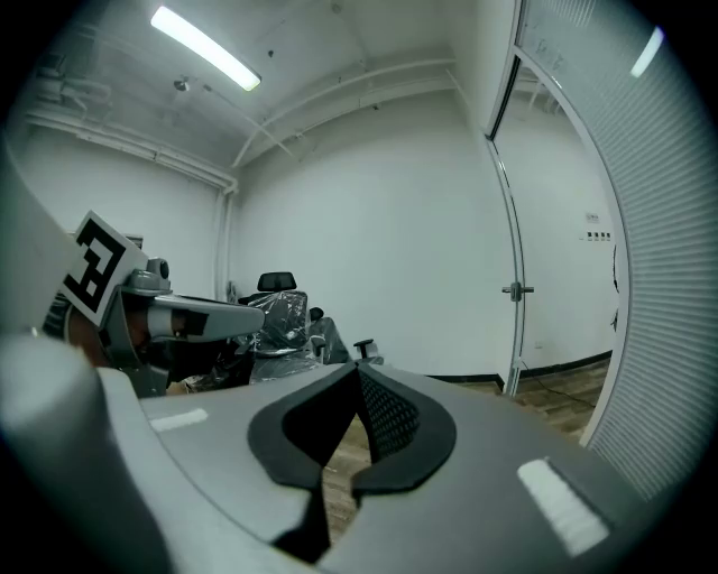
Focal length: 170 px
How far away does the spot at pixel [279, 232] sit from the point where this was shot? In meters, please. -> 2.063 m.
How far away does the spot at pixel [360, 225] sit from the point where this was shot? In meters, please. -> 1.665 m.
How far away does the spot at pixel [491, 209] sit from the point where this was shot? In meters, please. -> 1.178 m.
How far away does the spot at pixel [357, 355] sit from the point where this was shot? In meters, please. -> 1.689 m.
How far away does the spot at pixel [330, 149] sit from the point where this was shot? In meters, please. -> 1.794 m.
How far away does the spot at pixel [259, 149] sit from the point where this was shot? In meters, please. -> 1.932 m.
